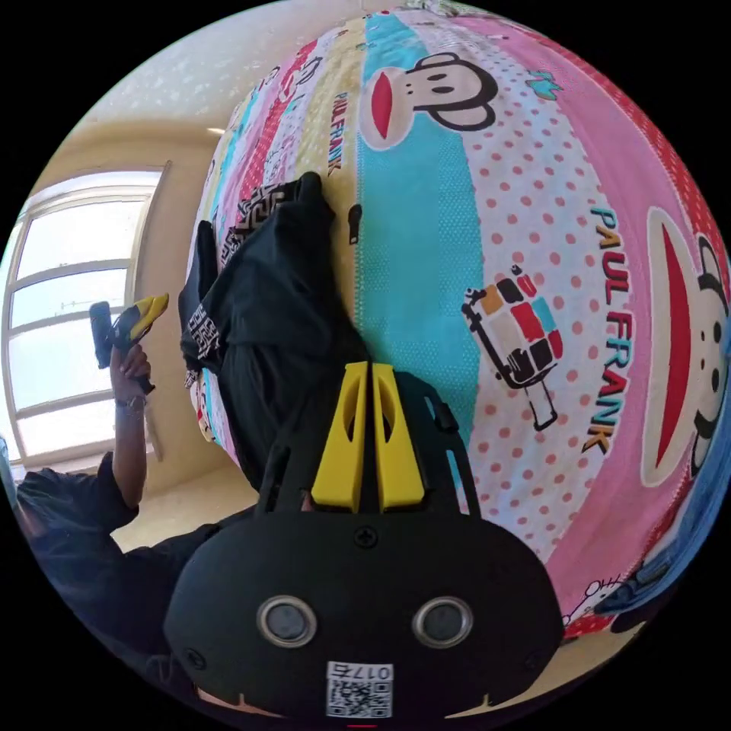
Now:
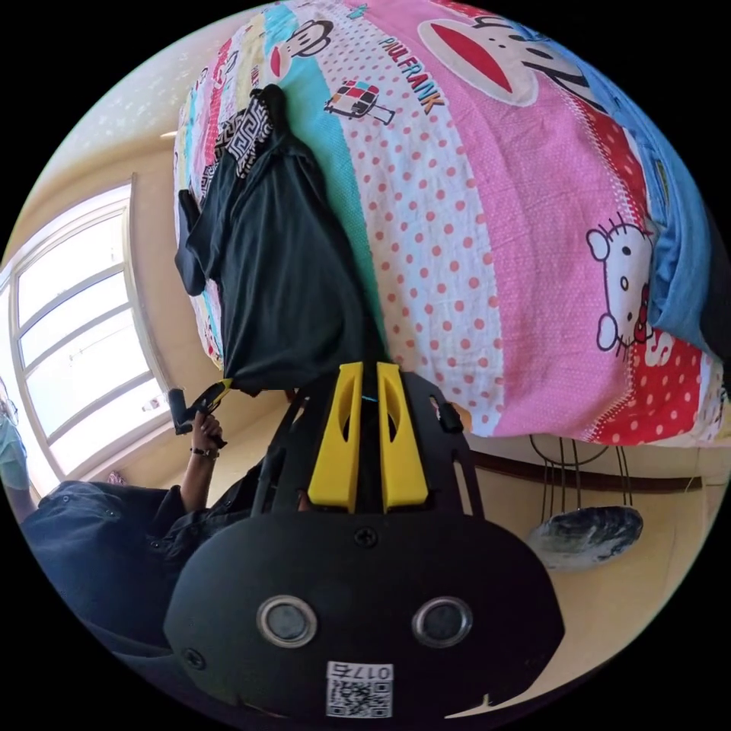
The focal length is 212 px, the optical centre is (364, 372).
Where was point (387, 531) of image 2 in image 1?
on the gripper
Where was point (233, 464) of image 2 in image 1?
[198, 509]
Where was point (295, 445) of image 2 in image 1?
on the gripper
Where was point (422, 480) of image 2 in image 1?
on the gripper
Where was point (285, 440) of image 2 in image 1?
on the gripper
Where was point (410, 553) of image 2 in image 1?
on the gripper
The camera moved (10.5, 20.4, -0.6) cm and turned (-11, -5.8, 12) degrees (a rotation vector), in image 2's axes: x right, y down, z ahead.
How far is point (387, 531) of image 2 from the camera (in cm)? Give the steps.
Match in image 1: it moves with the camera, so can't triangulate
Depth ≈ 4.5 cm
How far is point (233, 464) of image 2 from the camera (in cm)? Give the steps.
Match in image 1: (198, 509)
Lens distortion: too large to triangulate
Depth ≈ 104.6 cm
